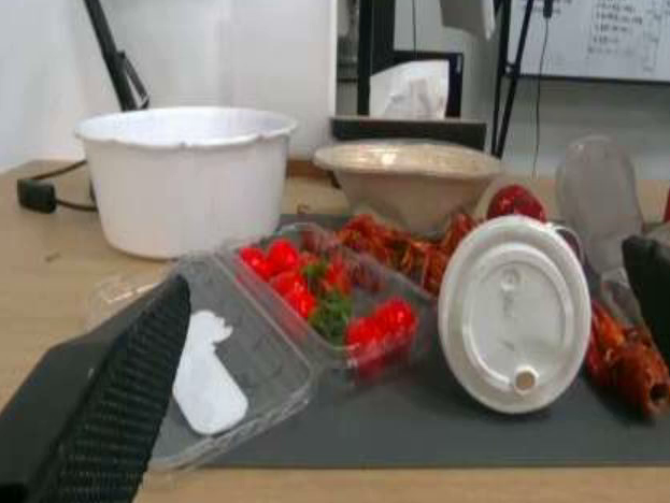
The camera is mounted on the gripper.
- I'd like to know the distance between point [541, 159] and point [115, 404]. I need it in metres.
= 3.075
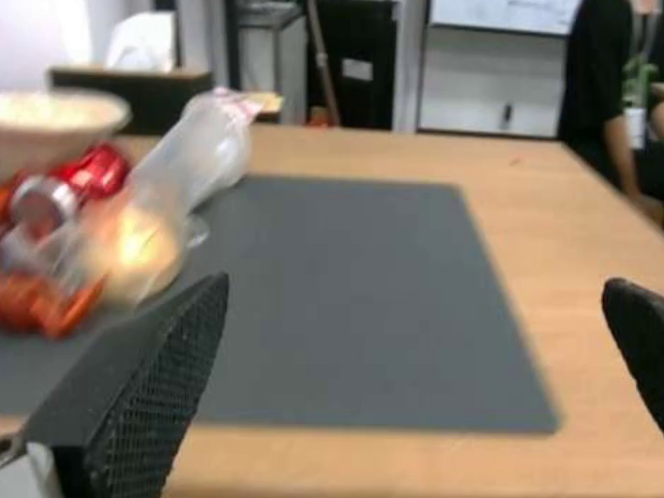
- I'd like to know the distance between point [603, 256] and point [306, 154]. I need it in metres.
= 0.437
